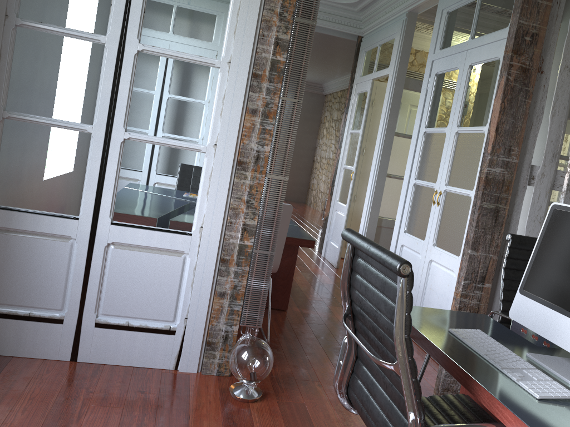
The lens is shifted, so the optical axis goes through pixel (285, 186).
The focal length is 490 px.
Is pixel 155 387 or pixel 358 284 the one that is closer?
pixel 358 284

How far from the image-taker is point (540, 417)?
3.67 feet

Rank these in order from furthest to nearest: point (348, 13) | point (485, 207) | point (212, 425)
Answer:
point (348, 13)
point (485, 207)
point (212, 425)

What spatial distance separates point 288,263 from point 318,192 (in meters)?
7.81

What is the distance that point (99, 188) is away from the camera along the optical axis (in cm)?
241

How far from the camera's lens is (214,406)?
2.29 metres

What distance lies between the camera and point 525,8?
260cm

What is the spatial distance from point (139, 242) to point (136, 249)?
5cm

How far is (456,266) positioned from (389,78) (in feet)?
7.69

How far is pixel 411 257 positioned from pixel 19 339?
278 centimetres

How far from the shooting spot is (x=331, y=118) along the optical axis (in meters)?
11.5

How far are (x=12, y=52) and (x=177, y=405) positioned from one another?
5.90 feet

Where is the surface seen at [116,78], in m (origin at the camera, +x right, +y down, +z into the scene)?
(-0.81, -0.52, 2.37)

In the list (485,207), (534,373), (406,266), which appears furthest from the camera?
(485,207)

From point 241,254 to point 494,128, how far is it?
1.51 meters

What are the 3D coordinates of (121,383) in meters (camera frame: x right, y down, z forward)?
(-0.78, 0.94, 2.34)

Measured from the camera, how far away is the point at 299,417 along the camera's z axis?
2326 mm

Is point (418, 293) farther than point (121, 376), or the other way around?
point (418, 293)

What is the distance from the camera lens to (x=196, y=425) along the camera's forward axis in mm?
2117

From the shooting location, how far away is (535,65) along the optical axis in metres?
2.64

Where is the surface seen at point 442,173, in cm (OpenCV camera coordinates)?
(117, -9, 366)

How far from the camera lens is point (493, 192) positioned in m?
2.68

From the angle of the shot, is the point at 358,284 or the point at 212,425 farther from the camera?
the point at 212,425
